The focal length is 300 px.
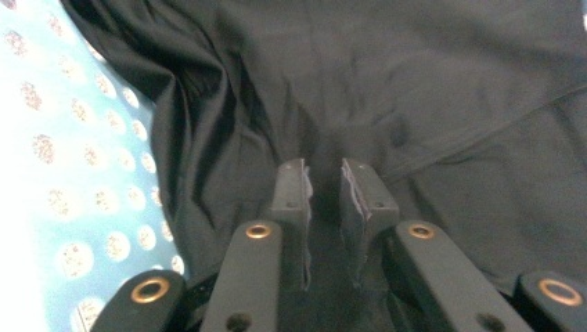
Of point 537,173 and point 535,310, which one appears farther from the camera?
point 537,173

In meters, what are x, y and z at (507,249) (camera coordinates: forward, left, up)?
(0.155, -0.111, -0.044)

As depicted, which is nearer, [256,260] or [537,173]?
[256,260]

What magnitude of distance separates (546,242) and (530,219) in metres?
0.014

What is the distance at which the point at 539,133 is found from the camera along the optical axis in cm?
15.7

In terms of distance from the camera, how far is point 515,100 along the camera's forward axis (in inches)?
6.22

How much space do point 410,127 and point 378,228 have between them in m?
0.100

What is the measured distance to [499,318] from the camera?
4.8cm

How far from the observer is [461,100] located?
160 mm

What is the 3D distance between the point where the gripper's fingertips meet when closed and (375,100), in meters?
0.073

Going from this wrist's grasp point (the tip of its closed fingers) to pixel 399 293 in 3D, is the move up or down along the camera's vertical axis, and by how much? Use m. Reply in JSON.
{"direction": "down", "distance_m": 0.023}

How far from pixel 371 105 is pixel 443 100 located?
3.9 centimetres

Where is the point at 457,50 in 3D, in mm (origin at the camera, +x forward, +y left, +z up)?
(158, -87, 62)

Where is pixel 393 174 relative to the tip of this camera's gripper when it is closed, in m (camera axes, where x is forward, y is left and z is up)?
(0.043, -0.042, 0.003)

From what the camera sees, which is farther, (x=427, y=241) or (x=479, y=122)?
(x=479, y=122)

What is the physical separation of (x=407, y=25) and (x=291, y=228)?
0.440 feet

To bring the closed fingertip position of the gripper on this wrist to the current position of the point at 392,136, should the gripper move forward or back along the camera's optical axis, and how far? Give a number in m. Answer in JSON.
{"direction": "forward", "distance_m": 0.046}

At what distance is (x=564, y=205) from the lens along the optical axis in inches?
6.03

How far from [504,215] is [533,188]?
2.0 centimetres

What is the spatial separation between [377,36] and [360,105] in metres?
0.038

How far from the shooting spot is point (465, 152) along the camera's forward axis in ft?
0.518

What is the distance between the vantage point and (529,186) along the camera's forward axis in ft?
0.510

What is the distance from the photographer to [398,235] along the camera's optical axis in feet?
0.226

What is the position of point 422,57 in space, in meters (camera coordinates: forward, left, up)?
(0.160, -0.069, 0.058)

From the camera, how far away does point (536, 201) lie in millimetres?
155
